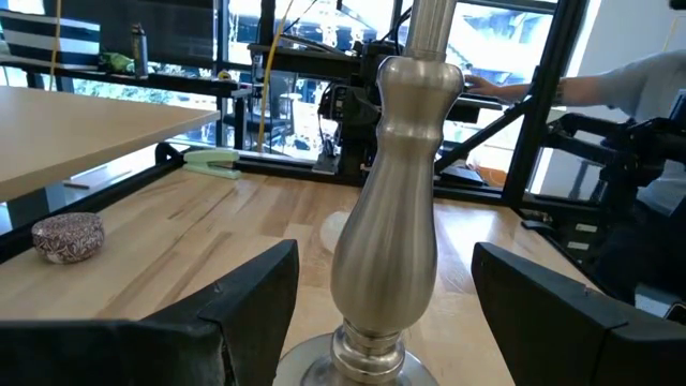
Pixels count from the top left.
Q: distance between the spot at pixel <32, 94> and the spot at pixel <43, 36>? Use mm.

approx. 1627 mm

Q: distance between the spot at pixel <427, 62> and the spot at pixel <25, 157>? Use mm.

approx. 578 mm

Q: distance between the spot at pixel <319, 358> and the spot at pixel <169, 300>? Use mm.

approx. 187 mm

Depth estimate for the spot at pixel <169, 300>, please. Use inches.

approx. 14.3 in

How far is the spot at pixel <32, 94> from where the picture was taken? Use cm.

approx. 88.3 cm

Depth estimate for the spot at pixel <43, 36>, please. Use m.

approx. 2.010 m

